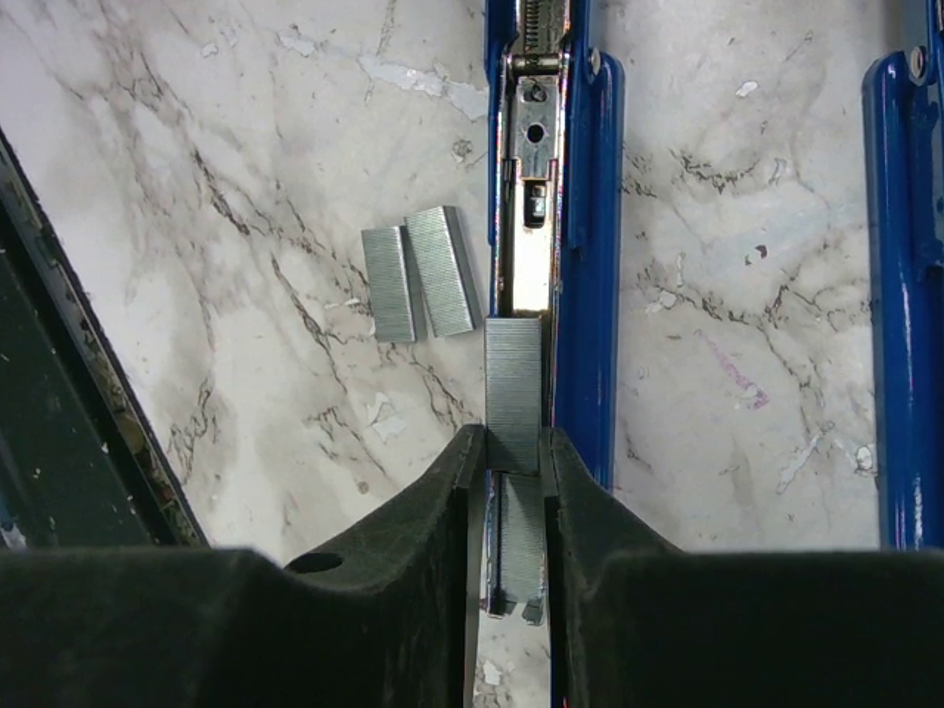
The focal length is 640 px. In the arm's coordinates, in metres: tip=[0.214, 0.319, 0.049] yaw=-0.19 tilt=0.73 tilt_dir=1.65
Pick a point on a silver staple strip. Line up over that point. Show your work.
Silver staple strip: pixel (512, 332)
Spot straight below the gripper: (518, 438)
Gap right in the image ≈ -0.001 m
Gap up in the image ≈ 0.025 m
Image right, in the arm's axes = (cos(yaw), sin(yaw)) = (cos(-0.19), sin(-0.19)) = (0.982, -0.189)
Image up, in the arm's axes = (-sin(yaw), cos(yaw)) = (0.189, 0.982)
Move = gap right * image right + gap up * image up = -0.001 * (0.982, -0.189) + 0.025 * (0.189, 0.982) = (0.004, 0.025) m
New position = tip + move = (0.214, 0.319) + (0.004, 0.025) = (0.218, 0.344) m
Distance to move = sqrt(0.004^2 + 0.025^2) = 0.025 m
Lined up before the move (within 0.02 m)? 0.025 >= 0.02, so no
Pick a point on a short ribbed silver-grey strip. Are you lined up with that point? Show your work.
Short ribbed silver-grey strip: pixel (438, 247)
Spot straight below the gripper: (518, 438)
Gap right in the image ≈ -0.030 m
Gap up in the image ≈ 0.044 m
Image right, in the arm's axes = (cos(yaw), sin(yaw)) = (cos(-0.19), sin(-0.19)) = (0.982, -0.189)
Image up, in the arm's axes = (-sin(yaw), cos(yaw)) = (0.189, 0.982)
Move = gap right * image right + gap up * image up = -0.030 * (0.982, -0.189) + 0.044 * (0.189, 0.982) = (-0.021, 0.049) m
New position = tip + move = (0.214, 0.319) + (-0.021, 0.049) = (0.193, 0.368) m
Distance to move = sqrt((-0.021)^2 + 0.049^2) = 0.053 m
Lined up (within 0.02 m)? 0.053 >= 0.02, so no
